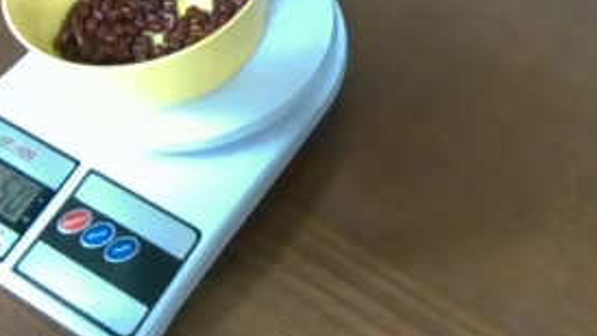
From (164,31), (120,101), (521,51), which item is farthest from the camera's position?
(521,51)

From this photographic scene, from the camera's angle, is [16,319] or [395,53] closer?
[16,319]

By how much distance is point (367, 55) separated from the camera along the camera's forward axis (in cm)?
39.7

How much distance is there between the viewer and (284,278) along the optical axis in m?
0.334

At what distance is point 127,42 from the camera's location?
355 millimetres

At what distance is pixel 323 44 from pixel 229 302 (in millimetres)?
131

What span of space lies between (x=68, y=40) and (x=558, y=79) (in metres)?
0.252

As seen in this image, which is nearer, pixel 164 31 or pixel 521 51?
pixel 164 31

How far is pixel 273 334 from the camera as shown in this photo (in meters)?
0.321

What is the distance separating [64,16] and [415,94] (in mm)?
180

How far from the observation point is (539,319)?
1.009 ft

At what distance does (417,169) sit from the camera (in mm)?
355

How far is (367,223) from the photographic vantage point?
1.124 feet

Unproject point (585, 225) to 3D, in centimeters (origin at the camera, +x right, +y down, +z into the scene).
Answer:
(13.9, 2.8, 32.8)

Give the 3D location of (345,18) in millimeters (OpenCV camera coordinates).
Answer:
(29, -88, 412)

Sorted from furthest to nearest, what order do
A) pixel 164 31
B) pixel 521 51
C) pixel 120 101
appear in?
pixel 521 51 > pixel 164 31 > pixel 120 101

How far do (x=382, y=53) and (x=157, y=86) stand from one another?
0.138m

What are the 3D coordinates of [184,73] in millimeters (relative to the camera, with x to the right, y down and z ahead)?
(-47, -41, 310)

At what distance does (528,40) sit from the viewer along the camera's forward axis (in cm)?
38.9

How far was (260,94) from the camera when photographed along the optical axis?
341 mm

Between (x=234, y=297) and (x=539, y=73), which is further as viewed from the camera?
(x=539, y=73)

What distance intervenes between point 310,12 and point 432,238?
0.131 metres

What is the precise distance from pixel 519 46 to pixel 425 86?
6.1cm
